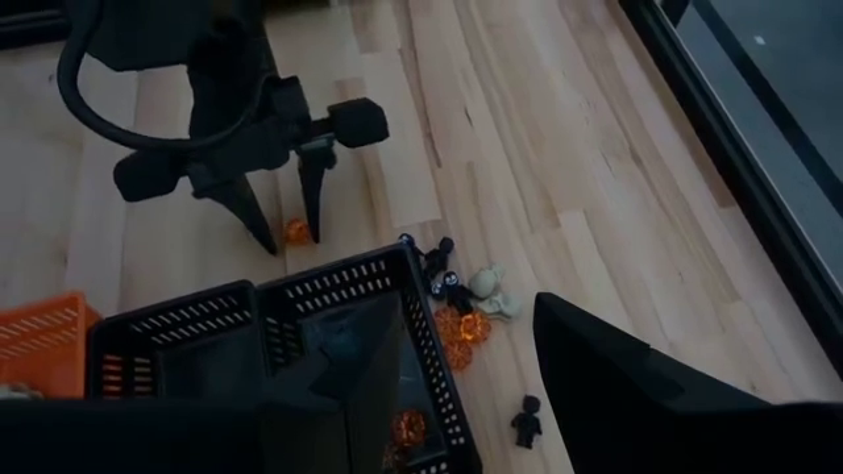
Question: With 0.08 m more along my pointing direction, would I still be short of the black basket @ x=378, y=271? True or false?
Answer: true

Question: how far is the black basket @ x=378, y=271 off the gripper centerline, left or right (metres)?
Answer: left: 0.04 m

